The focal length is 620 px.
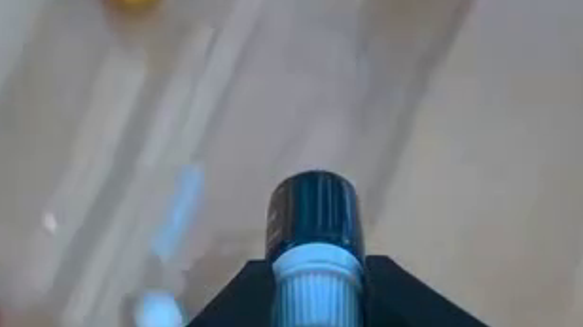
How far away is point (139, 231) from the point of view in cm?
28.0

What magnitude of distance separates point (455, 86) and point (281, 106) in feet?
0.279

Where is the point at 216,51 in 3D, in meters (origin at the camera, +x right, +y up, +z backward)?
(-0.037, 0.054, -0.298)

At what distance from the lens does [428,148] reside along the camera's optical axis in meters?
0.299

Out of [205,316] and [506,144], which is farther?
[506,144]

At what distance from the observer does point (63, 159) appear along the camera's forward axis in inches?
11.08

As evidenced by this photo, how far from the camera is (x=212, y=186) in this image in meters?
0.289

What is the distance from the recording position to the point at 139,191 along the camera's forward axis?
0.284 metres

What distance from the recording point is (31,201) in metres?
0.275

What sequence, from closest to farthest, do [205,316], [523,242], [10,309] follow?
[205,316]
[10,309]
[523,242]

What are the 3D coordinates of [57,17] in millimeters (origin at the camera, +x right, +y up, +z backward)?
(-115, 71, -292)

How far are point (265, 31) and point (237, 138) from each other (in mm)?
55

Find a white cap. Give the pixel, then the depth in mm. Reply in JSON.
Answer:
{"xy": [315, 310], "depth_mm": 102}

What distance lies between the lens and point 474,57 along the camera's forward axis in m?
0.309

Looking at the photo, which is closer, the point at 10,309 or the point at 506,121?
the point at 10,309

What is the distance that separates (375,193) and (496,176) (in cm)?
5.8

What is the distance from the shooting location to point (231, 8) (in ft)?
0.991

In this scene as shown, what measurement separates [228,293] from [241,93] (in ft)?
0.712
